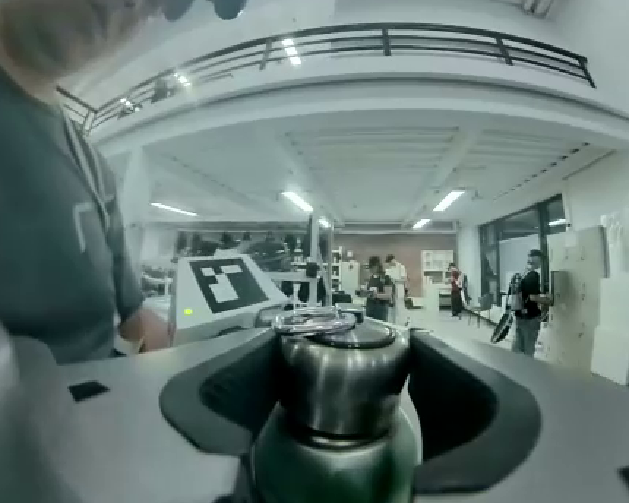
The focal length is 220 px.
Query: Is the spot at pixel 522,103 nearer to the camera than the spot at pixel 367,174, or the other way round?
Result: The spot at pixel 522,103
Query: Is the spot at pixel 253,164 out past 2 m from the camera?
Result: Yes
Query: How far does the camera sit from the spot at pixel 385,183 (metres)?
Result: 3.51 m
